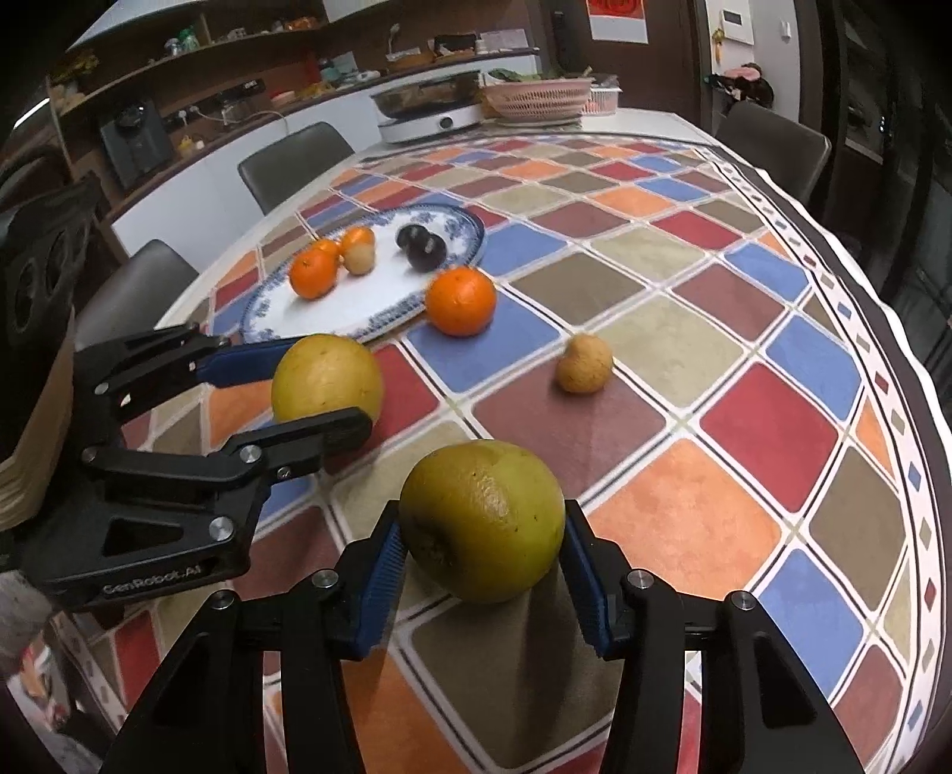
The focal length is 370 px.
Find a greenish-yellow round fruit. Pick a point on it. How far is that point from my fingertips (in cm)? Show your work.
Where the fingertips would meet: at (484, 511), depth ≈ 12.9 cm
Greenish-yellow round fruit: at (482, 524), depth ≈ 9.1 cm
Forward = object depth - fingertip depth = 9.1 - 12.9 = -3.8 cm
Right of the fingertips ≈ -0.1 cm
Down from the fingertips ≈ -0.7 cm
Straight-line distance = √(forward² + right² + down²) = √((-3.8)² + (-0.1)² + (-0.7)²) = 3.9 cm
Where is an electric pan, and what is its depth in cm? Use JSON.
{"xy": [429, 105], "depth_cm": 57.2}
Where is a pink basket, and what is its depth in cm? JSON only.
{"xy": [536, 96], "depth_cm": 49.7}
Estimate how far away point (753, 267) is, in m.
0.21
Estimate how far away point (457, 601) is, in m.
0.12
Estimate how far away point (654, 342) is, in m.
0.18
